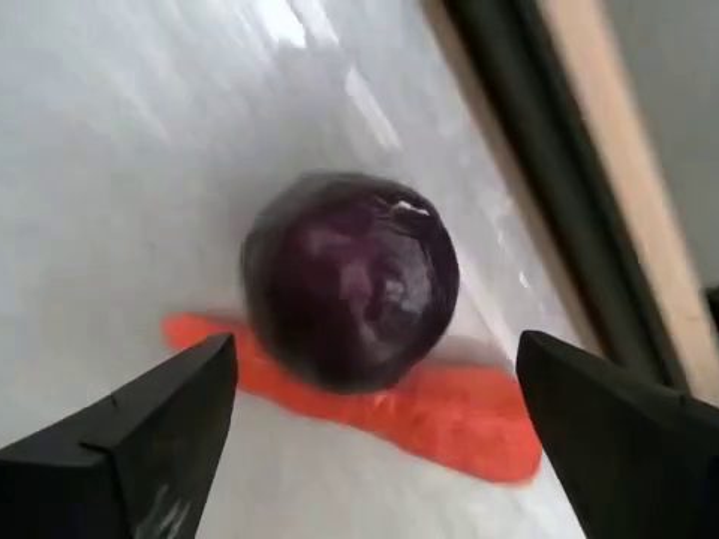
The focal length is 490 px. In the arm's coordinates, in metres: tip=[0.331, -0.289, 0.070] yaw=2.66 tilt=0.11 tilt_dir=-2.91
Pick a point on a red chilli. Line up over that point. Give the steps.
Red chilli: at (447, 412)
Spot straight below the gripper: (365, 320)
Offset right in the image ≈ 0.034 m
Offset up in the image ≈ -0.048 m
Image right, in the arm's axes = (cos(yaw), sin(yaw)) = (cos(2.66), sin(2.66)) = (-0.886, 0.463)
Image up, in the arm's axes = (-sin(yaw), cos(yaw)) = (-0.463, -0.886)
Move = offset right × image right + offset up × image up = 0.034 × (-0.886, 0.463) + (-0.048) × (-0.463, -0.886) = (-0.008, 0.058) m
New position = tip + move = (0.331, -0.289) + (-0.008, 0.058) = (0.323, -0.231) m
Distance to move = √((-0.008)² + 0.058²) = 0.059 m
Lined up before moving (within 0.02 m)? 0.059 ≥ 0.02, so no
